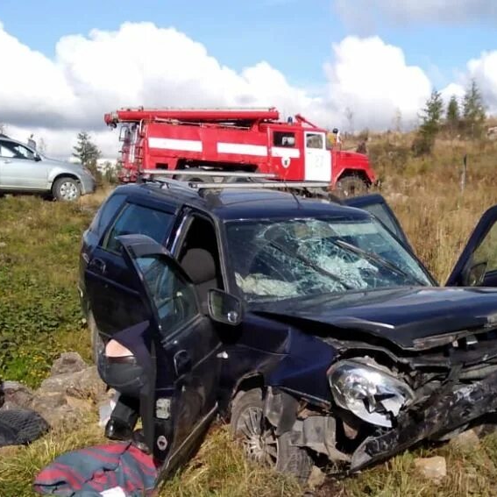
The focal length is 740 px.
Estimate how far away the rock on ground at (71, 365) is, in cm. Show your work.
Endpoints: (50, 369), (87, 363)
Physical size ~ 34.4 cm
Size in pixels = sqrt((87 - 50)**2 + (369 - 363)**2) = 37 px
Distance from the camera = focal length * physical size / size in pixels = 740 * 34.4 / 37 = 688.0 cm
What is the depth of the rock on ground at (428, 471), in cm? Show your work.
Endpoints: (414, 466), (446, 466)
Physical size ~ 18.3 cm
Size in pixels = 446 - 414 = 32 px
Distance from the camera = focal length * physical size / size in pixels = 740 * 18.3 / 32 = 423.2 cm
